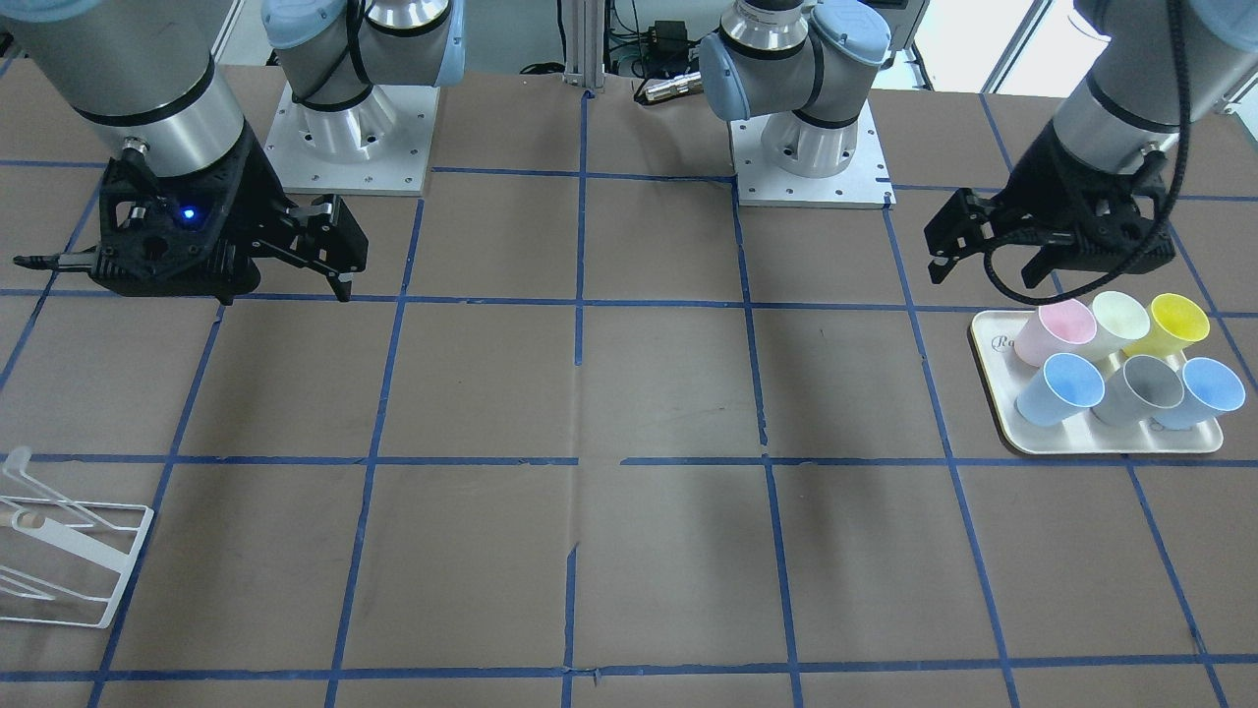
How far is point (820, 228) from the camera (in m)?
1.06
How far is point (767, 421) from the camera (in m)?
0.89
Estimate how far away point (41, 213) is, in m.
1.00
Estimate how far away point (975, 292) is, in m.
1.01
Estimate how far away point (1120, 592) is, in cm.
79.8
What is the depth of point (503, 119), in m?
1.15
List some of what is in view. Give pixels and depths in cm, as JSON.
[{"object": "white plastic tray", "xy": [996, 334], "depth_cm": 97.2}, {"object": "yellow plastic cup", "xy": [1175, 324], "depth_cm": 93.7}, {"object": "grey plastic cup", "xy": [1143, 388], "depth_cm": 88.6}, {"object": "white wire cup rack", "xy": [63, 560], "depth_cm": 76.6}]
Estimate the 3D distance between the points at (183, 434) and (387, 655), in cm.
38.6
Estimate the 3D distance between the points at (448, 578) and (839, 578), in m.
0.45
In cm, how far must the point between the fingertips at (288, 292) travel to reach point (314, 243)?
7.5
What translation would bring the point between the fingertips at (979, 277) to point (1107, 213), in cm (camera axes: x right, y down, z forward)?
0.6, -2.5, -16.4
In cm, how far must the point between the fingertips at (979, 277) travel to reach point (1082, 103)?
20.7
